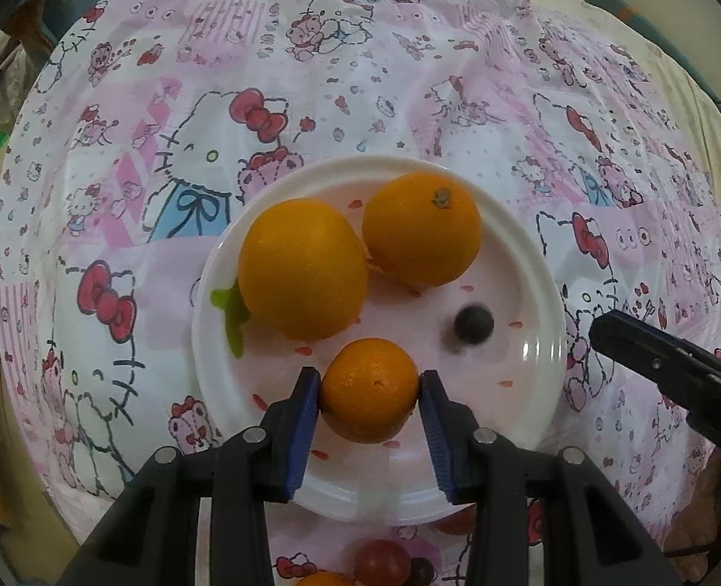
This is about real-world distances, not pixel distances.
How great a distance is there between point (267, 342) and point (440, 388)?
89 mm

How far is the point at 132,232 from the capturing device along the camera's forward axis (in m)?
0.142

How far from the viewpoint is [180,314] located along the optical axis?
0.458 ft

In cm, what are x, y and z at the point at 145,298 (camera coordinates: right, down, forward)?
(-11.6, 0.2, 13.5)

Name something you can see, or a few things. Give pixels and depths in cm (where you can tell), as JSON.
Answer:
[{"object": "white plate", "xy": [539, 284], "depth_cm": 16.2}, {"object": "small orange", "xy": [368, 388], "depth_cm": 10.3}, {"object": "red tomato", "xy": [382, 563], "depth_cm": 10.9}, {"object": "dark blueberry", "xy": [473, 322], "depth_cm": 16.7}, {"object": "dark grape", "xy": [420, 572]}]

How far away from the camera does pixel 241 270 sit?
124 millimetres

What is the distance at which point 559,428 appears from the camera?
0.148 m

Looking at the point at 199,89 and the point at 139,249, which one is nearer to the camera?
the point at 139,249

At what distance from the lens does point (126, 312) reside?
5.07 inches

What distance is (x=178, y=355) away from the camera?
0.440ft

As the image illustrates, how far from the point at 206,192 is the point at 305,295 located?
0.102m

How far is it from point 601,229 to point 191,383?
305 millimetres

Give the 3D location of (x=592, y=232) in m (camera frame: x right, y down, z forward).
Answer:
(0.181, -0.049, 0.186)

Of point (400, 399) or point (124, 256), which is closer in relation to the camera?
point (400, 399)

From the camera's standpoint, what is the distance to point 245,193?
0.167 m

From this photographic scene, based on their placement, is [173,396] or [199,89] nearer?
[173,396]

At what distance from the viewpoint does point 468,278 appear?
7.09 inches

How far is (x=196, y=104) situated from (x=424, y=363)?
246 millimetres
